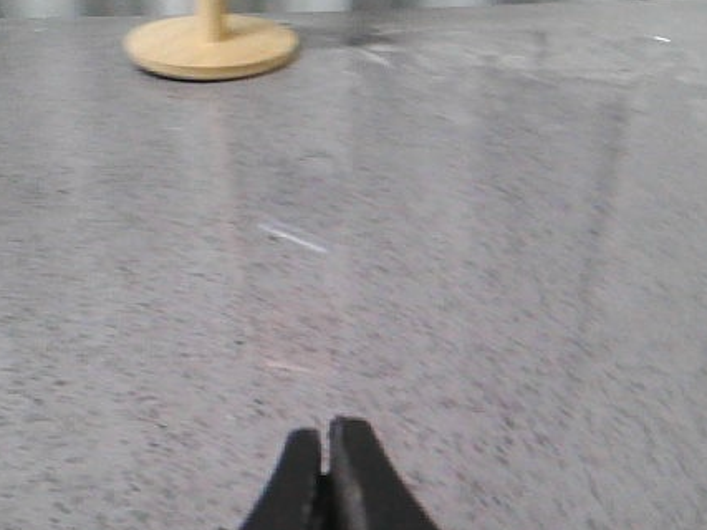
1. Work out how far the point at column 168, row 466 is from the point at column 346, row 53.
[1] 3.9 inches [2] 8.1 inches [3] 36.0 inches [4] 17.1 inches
[4]
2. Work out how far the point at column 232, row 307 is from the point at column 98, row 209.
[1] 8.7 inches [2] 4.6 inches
[2]
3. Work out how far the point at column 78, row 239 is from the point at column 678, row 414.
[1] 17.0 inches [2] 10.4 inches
[2]
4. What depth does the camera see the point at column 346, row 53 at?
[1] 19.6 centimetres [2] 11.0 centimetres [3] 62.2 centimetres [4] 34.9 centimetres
[3]
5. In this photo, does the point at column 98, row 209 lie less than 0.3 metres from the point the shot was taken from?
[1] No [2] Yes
[1]
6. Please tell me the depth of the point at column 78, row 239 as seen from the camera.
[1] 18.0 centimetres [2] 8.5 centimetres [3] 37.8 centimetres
[3]
